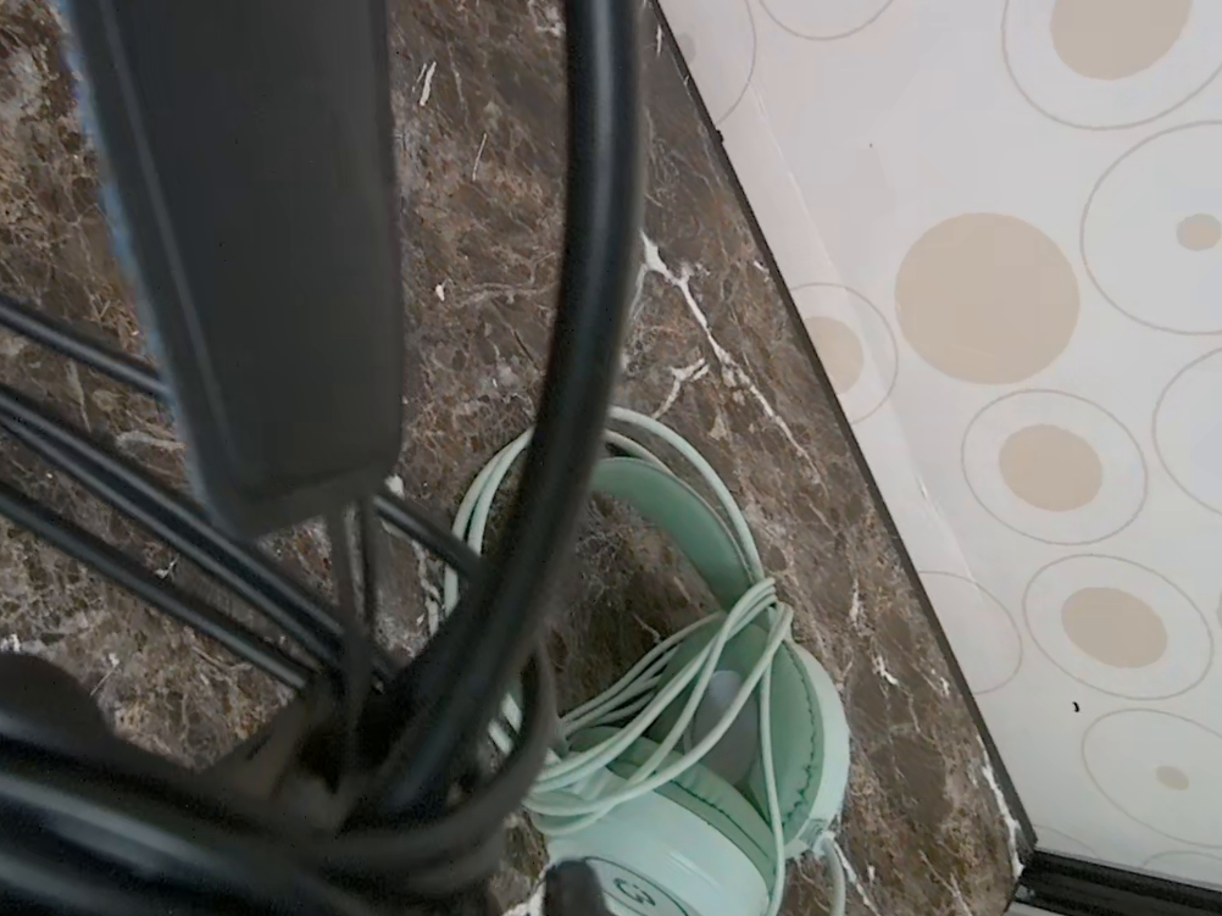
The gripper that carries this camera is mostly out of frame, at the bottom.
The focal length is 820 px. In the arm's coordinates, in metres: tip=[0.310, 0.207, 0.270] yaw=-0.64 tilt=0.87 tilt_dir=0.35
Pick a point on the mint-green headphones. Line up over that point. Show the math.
Mint-green headphones: pixel (687, 833)
Going straight down, the gripper lands at: (136, 730)
Gap right in the picture ≈ 0.187 m
Gap up in the picture ≈ -0.038 m
Picture right, in the arm's axes = (cos(yaw), sin(yaw)) = (cos(-0.64), sin(-0.64)) = (0.802, -0.597)
Picture up, in the arm's axes = (-sin(yaw), cos(yaw)) = (0.597, 0.802)
Move = gap right × picture right + gap up × picture up = 0.187 × (0.802, -0.597) + (-0.038) × (0.597, 0.802) = (0.127, -0.142) m
Target = tip + move = (0.310, 0.207) + (0.127, -0.142) = (0.437, 0.065) m
Distance to move = √(0.127² + (-0.142)²) = 0.191 m
Lined up to begin with (within 0.02 m)? 0.191 ≥ 0.02, so no
